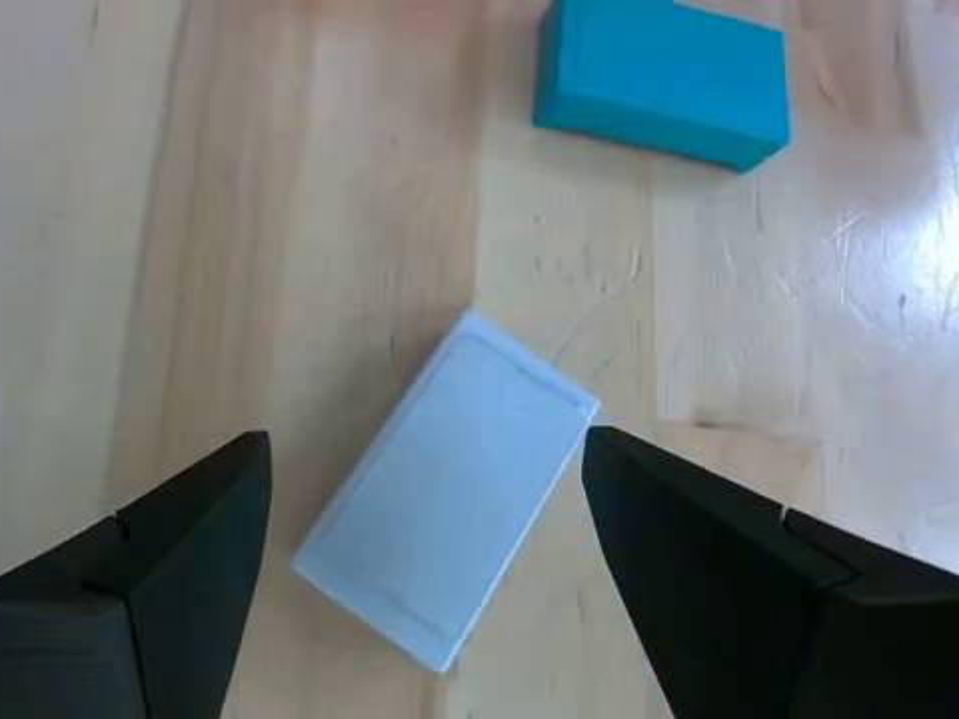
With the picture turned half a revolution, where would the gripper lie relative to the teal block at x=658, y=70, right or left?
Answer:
Right.
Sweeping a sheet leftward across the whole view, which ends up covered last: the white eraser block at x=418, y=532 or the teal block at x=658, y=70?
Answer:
The white eraser block.
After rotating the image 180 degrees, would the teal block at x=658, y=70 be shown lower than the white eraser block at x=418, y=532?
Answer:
Yes.
